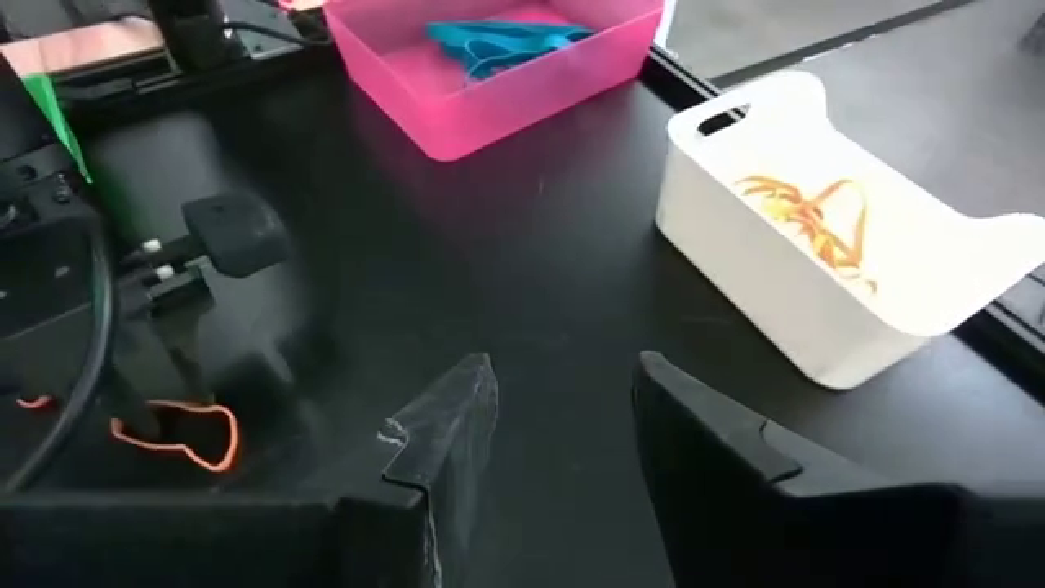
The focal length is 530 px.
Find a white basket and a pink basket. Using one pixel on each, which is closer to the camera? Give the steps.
White basket: at (944, 258), depth ≈ 33.2 cm
Pink basket: at (459, 113), depth ≈ 39.4 cm
Comparison: 33.2 < 39.4
Closer to the camera: white basket
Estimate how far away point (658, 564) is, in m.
0.263
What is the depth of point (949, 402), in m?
0.318
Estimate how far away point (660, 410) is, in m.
0.087
